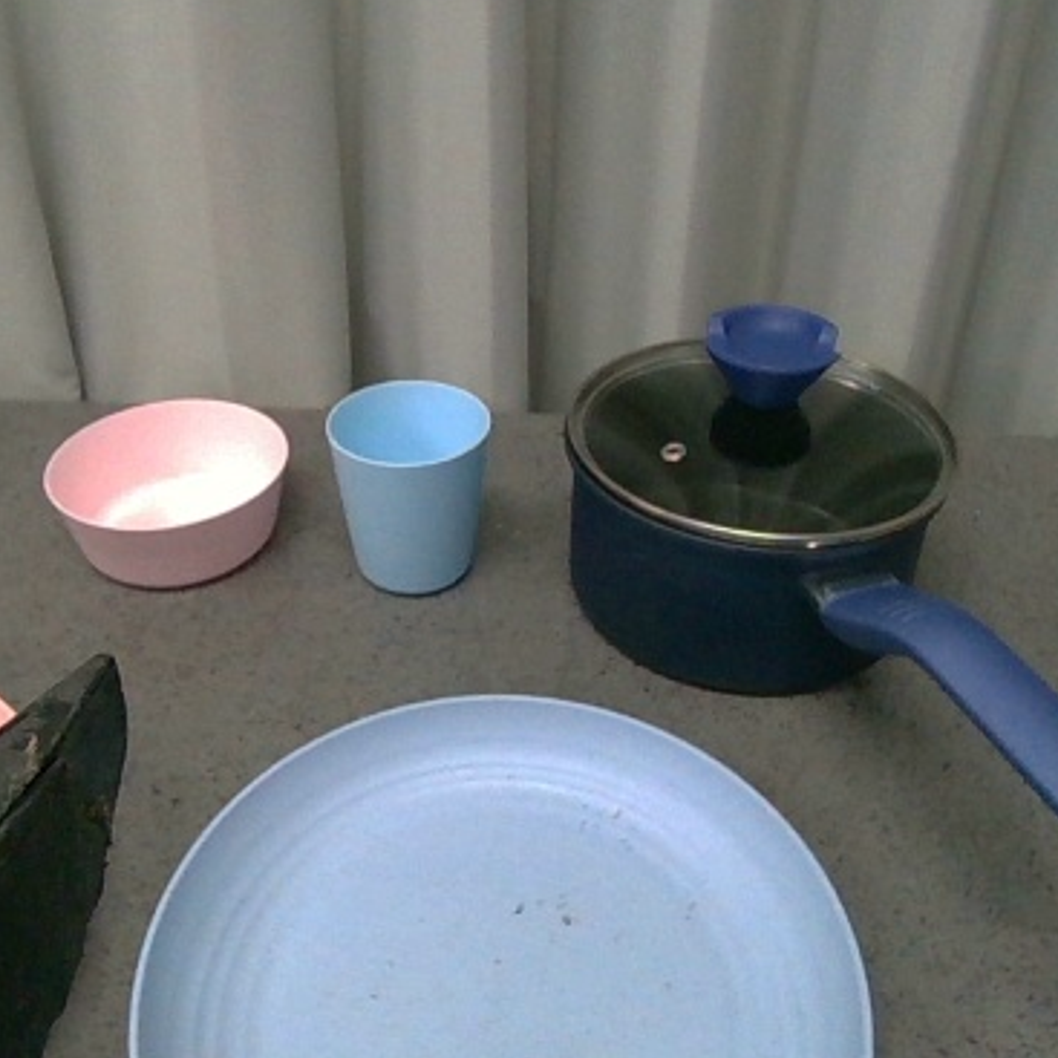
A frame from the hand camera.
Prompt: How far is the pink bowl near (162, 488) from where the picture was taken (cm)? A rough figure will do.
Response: 63cm

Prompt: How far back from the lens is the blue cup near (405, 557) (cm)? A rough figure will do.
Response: 55cm

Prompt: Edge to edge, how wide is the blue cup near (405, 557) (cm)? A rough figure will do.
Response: 7cm

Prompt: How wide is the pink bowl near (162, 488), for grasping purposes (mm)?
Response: 116mm

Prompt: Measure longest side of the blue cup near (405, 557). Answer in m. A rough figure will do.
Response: 0.11m

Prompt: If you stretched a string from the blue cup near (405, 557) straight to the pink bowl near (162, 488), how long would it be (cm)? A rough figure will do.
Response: 16cm

